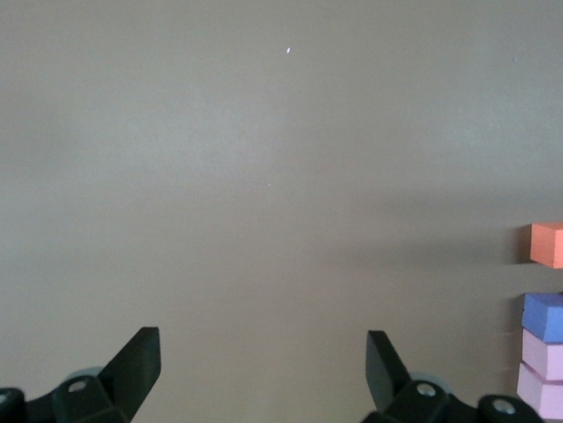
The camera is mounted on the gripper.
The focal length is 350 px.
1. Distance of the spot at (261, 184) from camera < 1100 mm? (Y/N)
Y
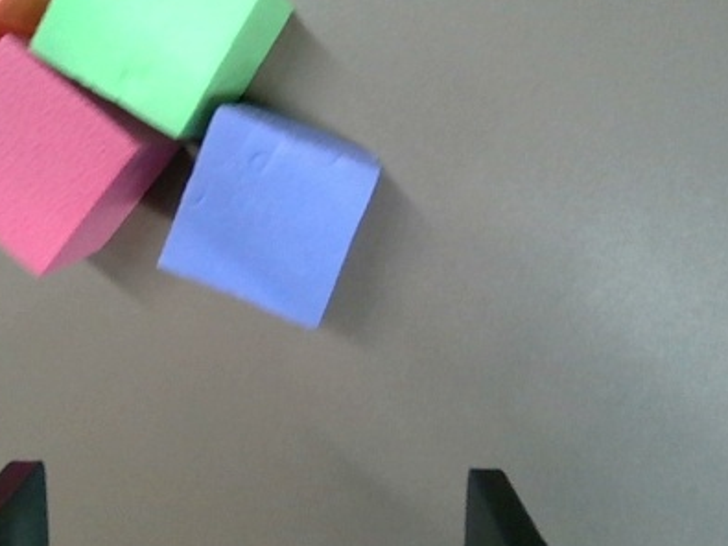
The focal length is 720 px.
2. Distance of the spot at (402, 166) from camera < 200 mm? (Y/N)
N
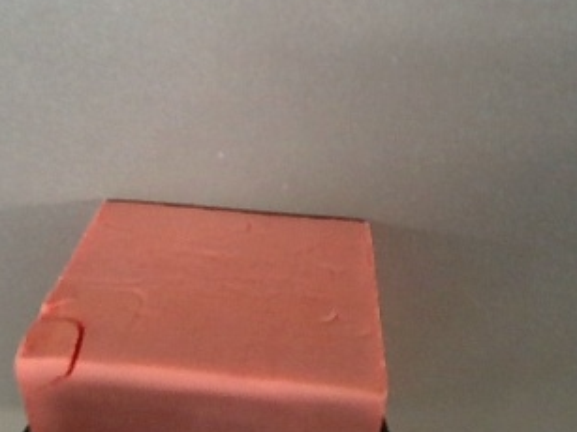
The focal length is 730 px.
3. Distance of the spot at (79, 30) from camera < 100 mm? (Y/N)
N
